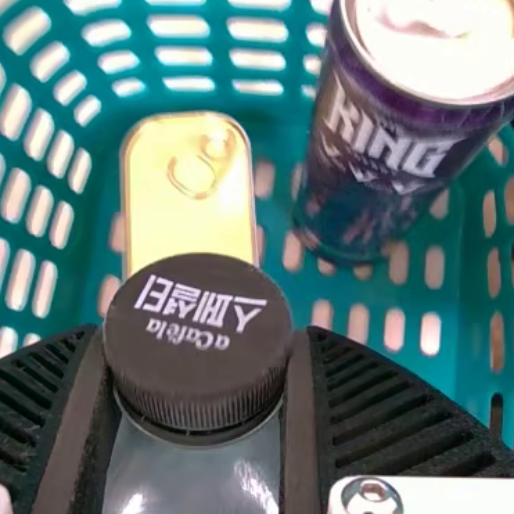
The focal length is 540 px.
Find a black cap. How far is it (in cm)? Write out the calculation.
Position in the image: (198, 324)
Endpoints: (183, 439), (207, 253)
Size in pixels = sqrt((207 - 183)^2 + (439 - 253)^2) = 188 px
True size ≈ 4.1 cm
Distance = focal length * true size / size in pixels = 540 * 4.1 / 188 = 11.8 cm
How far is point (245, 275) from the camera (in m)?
0.119
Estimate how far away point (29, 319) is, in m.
0.237
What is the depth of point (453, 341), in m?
0.266
